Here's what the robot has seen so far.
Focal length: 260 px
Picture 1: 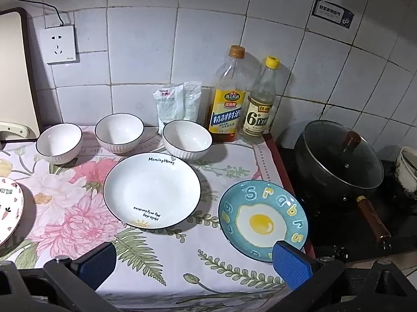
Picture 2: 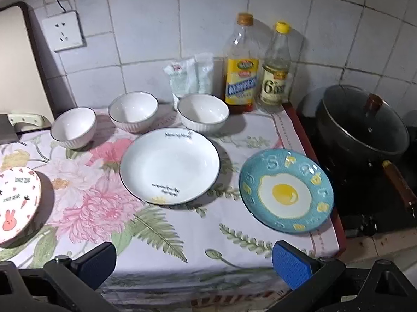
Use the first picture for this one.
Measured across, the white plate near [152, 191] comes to 20.4 cm.
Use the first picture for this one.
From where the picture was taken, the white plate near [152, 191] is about 56.9 cm away.
